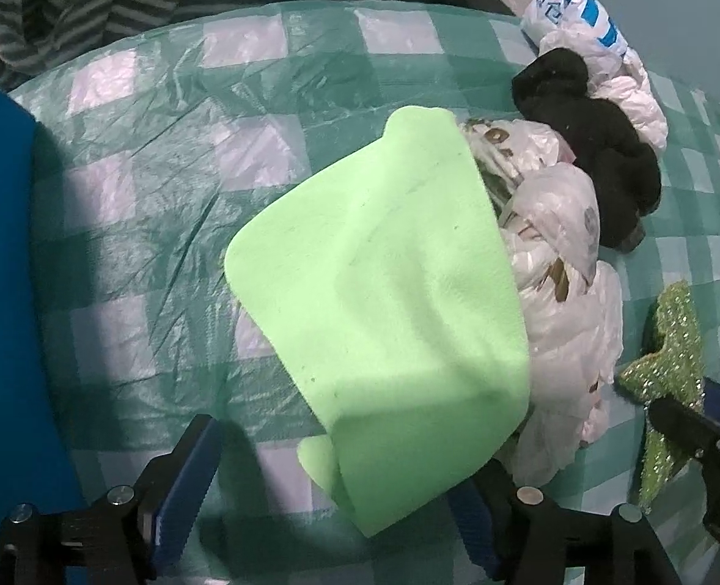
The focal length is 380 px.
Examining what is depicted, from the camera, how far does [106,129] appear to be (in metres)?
0.12

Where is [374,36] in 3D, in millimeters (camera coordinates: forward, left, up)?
(139, -9, 115)

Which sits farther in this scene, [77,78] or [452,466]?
[77,78]

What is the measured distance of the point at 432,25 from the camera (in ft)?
0.47

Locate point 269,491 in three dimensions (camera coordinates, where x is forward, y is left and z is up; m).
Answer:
(0.119, 0.032, -0.072)

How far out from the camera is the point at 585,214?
0.330 ft

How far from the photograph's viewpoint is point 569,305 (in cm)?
9.9

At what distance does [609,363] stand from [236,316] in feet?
0.44

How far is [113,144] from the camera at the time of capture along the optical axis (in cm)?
12.0

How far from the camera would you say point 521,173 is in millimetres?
112

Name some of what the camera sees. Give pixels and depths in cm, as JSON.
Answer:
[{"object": "crumpled white plastic bag", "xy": [570, 301], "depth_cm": 9.9}, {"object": "light green cloth", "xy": [375, 301], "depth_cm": 9.9}]

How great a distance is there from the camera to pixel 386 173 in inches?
4.37

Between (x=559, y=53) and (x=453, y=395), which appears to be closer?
(x=453, y=395)

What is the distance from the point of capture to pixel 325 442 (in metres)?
0.12

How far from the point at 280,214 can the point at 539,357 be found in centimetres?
9.3

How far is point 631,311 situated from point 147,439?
0.712 ft
